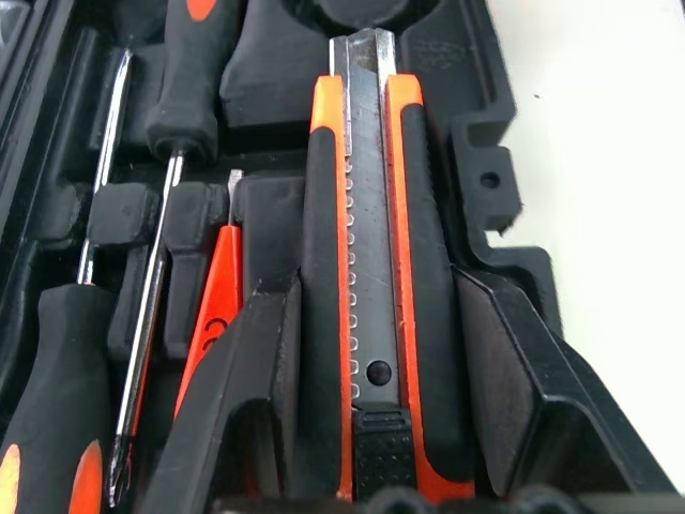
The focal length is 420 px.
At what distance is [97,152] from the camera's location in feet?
0.442

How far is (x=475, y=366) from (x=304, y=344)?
0.032 meters

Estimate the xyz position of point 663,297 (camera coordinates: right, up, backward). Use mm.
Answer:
(89, -11, -114)

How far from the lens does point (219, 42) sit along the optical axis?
0.138 metres

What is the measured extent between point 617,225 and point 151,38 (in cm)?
16.9

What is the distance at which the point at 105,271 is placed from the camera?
0.118 m

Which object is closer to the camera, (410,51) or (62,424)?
(62,424)

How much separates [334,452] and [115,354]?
67 mm

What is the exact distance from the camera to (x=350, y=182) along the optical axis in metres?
0.097

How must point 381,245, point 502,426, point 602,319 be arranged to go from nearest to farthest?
1. point 502,426
2. point 381,245
3. point 602,319

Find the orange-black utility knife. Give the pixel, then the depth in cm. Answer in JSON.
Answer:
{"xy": [371, 258], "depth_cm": 9.1}

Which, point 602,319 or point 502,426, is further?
point 602,319

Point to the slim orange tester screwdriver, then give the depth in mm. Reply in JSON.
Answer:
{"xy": [217, 310], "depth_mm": 105}

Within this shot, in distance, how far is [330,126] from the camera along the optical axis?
0.322ft

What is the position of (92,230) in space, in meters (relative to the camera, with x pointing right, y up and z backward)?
(-0.069, 0.008, -0.117)

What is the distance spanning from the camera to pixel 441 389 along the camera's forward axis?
78 millimetres

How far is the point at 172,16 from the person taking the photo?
141 millimetres

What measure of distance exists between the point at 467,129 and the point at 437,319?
0.182 feet

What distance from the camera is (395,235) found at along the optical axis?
9.0 centimetres
